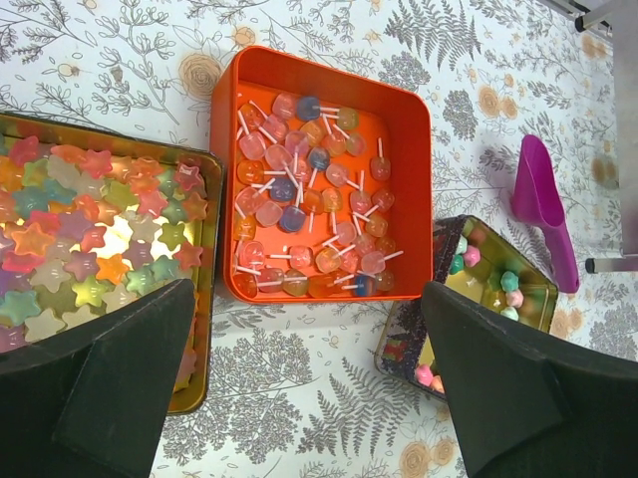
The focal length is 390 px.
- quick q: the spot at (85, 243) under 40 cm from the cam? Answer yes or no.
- Yes
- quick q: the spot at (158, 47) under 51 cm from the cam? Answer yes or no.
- Yes
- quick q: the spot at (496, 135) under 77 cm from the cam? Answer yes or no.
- Yes
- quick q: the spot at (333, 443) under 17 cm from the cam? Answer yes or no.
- No
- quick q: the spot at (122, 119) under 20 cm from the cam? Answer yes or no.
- No
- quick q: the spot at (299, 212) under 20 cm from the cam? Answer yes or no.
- No
